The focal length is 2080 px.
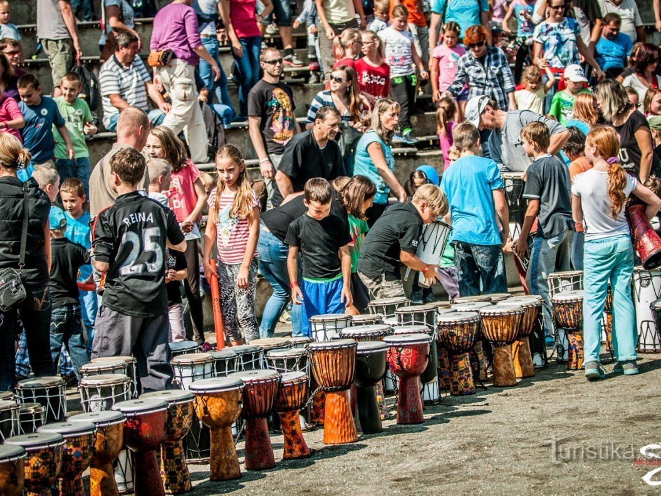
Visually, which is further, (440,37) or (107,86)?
(440,37)

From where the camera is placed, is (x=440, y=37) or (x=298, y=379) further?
(x=440, y=37)

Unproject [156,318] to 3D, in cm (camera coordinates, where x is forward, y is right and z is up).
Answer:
(1323, -110, -45)

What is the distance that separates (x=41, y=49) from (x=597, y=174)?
490 inches

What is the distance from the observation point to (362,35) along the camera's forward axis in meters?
23.6

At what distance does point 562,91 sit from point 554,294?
6379mm

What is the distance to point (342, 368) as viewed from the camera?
13.1m

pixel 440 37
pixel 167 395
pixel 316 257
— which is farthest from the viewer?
pixel 440 37

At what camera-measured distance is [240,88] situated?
2530 cm

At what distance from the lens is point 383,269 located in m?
16.9

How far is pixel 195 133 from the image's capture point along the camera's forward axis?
22.3m

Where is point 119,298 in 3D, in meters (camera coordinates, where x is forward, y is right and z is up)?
(12.91, -1.30, -0.31)

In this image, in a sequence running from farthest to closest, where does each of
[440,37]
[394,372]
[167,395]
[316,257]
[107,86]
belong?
[440,37] → [107,86] → [316,257] → [394,372] → [167,395]

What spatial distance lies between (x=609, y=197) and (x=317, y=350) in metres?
3.16

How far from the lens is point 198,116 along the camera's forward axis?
22148 millimetres

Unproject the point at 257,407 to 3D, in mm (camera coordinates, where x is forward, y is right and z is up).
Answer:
(12125, -427, -930)

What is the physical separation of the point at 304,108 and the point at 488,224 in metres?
9.10

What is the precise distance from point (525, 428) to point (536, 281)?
5422mm

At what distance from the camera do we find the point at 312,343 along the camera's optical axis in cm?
1315

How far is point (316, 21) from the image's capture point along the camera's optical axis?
28507 mm

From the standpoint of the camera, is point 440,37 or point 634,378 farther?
point 440,37

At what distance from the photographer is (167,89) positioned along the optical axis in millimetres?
21963

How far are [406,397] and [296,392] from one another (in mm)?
1525
